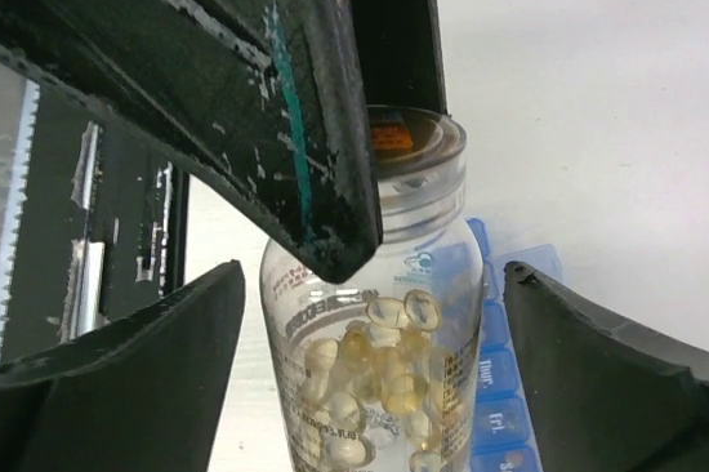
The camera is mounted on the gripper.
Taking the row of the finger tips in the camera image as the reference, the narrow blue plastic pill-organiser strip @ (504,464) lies below it.
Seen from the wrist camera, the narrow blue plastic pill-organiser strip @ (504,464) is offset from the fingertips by 74 mm to the right.
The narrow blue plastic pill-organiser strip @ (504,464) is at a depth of 290 mm.
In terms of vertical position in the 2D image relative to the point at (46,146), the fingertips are further down.
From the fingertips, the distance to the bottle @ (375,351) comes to 51 mm.
